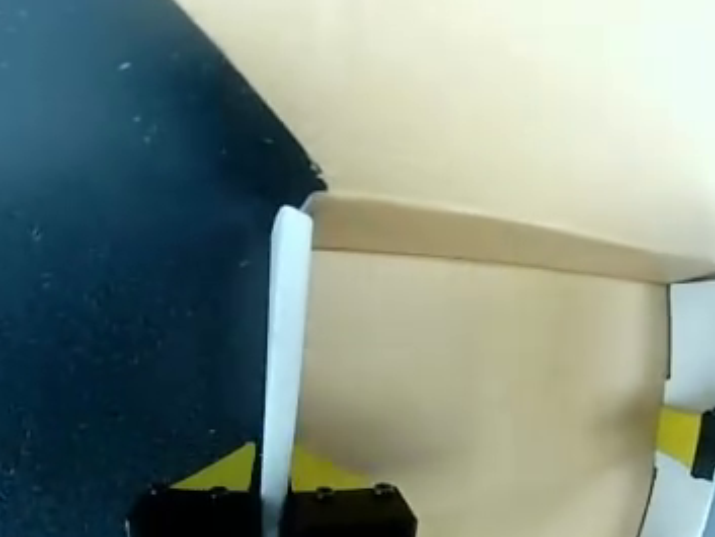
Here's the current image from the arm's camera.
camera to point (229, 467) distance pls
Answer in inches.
Looks like 3.5 in.
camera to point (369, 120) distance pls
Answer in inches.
Looks like 4.9 in.
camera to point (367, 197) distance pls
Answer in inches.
Looks like 4.8 in.
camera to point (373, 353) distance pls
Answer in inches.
Looks like 4.7 in.
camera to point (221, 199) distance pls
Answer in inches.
Looks like 4.3 in.
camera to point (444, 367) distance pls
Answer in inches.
Looks like 5.0 in.
